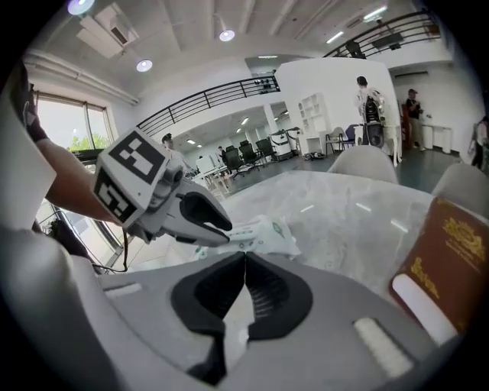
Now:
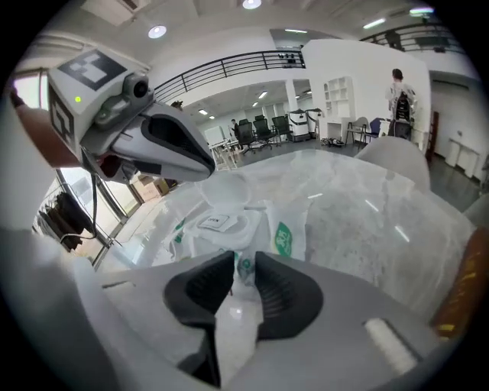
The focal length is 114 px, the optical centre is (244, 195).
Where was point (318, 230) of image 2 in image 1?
[297, 229]
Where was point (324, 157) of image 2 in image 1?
[301, 176]
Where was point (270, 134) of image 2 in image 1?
[255, 157]
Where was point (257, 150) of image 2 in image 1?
[246, 173]
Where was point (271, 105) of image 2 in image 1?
[253, 129]
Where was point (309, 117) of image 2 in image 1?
[290, 137]
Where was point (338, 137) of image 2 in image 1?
[319, 150]
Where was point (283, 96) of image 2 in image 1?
[263, 120]
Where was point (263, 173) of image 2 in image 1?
[255, 196]
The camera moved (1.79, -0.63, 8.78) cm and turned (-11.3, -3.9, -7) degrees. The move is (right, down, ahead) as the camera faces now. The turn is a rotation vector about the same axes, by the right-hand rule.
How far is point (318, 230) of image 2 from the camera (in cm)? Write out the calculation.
Same point in image 1: (297, 229)
Lens distortion: too large to triangulate
Estimated depth ≈ 14.3 cm
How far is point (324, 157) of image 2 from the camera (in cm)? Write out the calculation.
Same point in image 1: (301, 176)
Lens distortion: too large to triangulate
Estimated depth ≈ 34.3 cm
